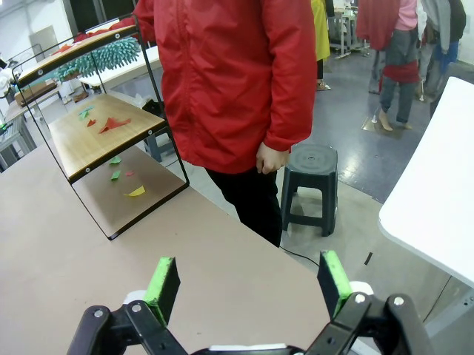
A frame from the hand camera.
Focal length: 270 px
Ignore everything else; how wide is the dark stool? Tell me briefly.
Around 28.2cm, I'd say.

What's the span of the dark stool along its longest direction? Tell me briefly.
43.7cm, roughly.

Say which is more distant from the camera: the dark stool or the shelf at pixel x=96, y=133. Tell me briefly.
The dark stool is deeper.

The shelf to the dark stool at pixel x=311, y=185, how far? Tell me briefly.
That's roughly 103.8cm.

